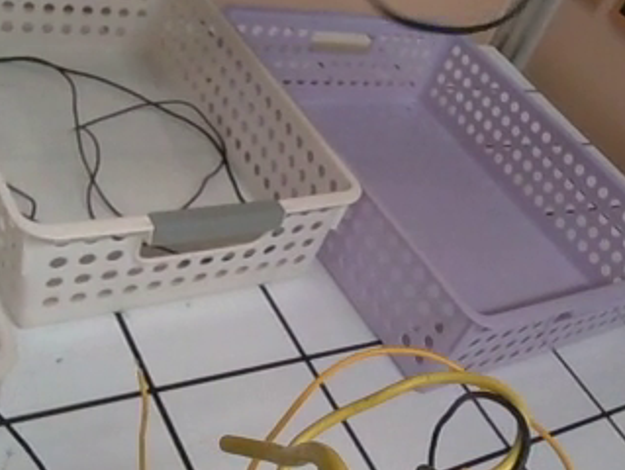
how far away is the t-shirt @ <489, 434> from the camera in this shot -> T-shirt not found.
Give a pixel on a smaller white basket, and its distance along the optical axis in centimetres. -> <259, 159>, 56.2 centimetres
